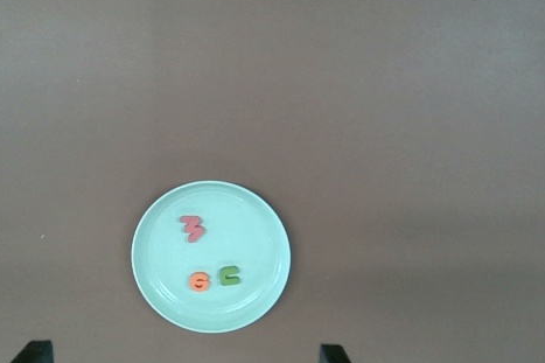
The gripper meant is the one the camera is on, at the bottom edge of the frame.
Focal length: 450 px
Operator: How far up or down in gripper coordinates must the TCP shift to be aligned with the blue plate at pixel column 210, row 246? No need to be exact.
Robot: 6 cm down
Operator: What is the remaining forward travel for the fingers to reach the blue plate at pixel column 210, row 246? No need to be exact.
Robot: 41 cm
